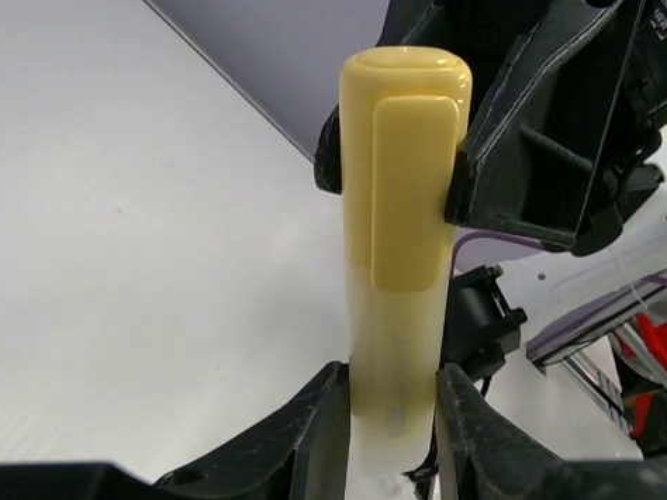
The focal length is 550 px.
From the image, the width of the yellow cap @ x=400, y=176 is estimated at 2.2 cm.
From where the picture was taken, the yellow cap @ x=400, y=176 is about 10.9 cm away.
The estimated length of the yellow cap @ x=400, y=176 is 4.9 cm.
